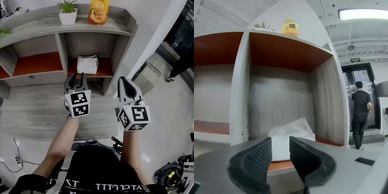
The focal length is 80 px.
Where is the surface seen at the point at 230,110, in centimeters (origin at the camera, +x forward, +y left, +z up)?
(8.6, 8.4, -1.8)

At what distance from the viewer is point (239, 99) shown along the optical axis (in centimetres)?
10.2

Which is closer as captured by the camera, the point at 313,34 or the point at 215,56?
the point at 215,56

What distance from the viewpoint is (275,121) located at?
9.31 inches

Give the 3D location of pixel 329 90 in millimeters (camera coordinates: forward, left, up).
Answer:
(240, -125, 22)

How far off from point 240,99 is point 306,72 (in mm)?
282

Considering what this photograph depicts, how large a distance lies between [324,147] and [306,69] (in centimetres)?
28.2

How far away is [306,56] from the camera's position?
0.228 m

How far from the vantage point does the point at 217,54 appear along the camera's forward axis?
148 millimetres

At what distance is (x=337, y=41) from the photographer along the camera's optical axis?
5.346ft

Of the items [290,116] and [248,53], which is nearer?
[248,53]

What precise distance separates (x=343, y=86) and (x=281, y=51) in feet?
0.649

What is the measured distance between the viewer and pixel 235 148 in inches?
2.35

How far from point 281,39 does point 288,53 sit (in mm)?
53

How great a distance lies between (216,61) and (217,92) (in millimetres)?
109

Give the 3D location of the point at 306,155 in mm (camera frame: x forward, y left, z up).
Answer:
(65, -17, -58)

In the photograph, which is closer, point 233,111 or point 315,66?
point 233,111

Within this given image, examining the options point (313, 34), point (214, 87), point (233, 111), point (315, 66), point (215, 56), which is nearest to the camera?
point (233, 111)

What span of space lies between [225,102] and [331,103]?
33.2 cm

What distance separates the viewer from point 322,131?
0.254 meters

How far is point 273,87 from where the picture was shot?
0.842 feet

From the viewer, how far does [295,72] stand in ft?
0.996

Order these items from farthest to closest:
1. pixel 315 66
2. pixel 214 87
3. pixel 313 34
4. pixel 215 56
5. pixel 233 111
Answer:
1. pixel 313 34
2. pixel 315 66
3. pixel 214 87
4. pixel 215 56
5. pixel 233 111
